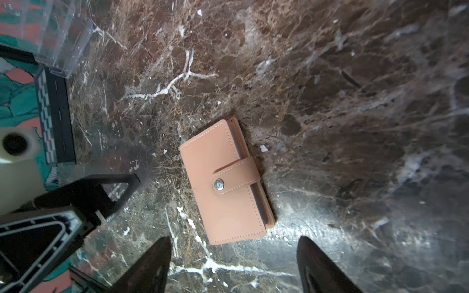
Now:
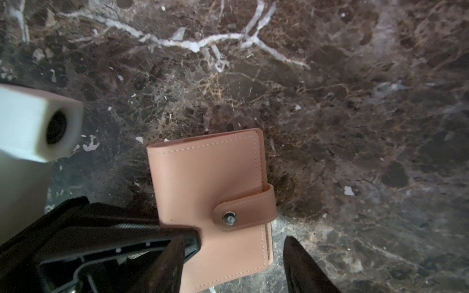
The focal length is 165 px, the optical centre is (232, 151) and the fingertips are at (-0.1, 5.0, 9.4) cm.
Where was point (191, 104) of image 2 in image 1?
[170, 124]
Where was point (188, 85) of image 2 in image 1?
[167, 113]
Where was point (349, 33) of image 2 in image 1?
[232, 43]
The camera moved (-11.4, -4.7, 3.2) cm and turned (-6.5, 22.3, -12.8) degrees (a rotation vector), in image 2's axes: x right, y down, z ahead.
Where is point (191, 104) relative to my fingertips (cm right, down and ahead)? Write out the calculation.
Same point in image 1: (170, 124)
Lens distortion: small
Without the rotation = (170, 124) rotated by (6.5, -22.3, 12.8) degrees = (89, 68)
Shift in x = 89 - 191 = -102 px
Pixels from centre = 89 - 232 = -143 px
Depth = (focal length * move right - pixels from centre * move ahead) / shift = (165 * (-11.4) - (-143) * 3.2) / (-102) = (-1881 - (-457.6)) / (-102) = -1423.4 / (-102) = 14.0 cm
Right of the camera: about -3.5 cm
Down from the camera: about -3.7 cm
From the fingertips = (right, down, depth) - fingertips = (-3.5, -3.7, 14.0) - (-0.1, 5.0, 9.4) = (-3.4, -8.7, 4.6) cm
Between the fingers? no
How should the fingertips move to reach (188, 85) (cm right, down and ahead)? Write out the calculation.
Same point in image 1: (167, 113)
Lens distortion: small
Without the rotation = (167, 113) rotated by (6.5, -22.3, 12.8) degrees = (86, 52)
Shift in x = 86 - 188 = -102 px
Pixels from centre = 86 - 232 = -146 px
Depth = (focal length * move right - pixels from centre * move ahead) / shift = (165 * (-11.4) - (-146) * 3.2) / (-102) = (-1881 - (-467.2)) / (-102) = -1413.8 / (-102) = 13.9 cm
Right of the camera: about -3.7 cm
Down from the camera: about -5.2 cm
From the fingertips = (right, down, depth) - fingertips = (-3.7, -5.2, 13.9) - (-0.1, 5.0, 9.4) = (-3.6, -10.2, 4.5) cm
Between the fingers? no
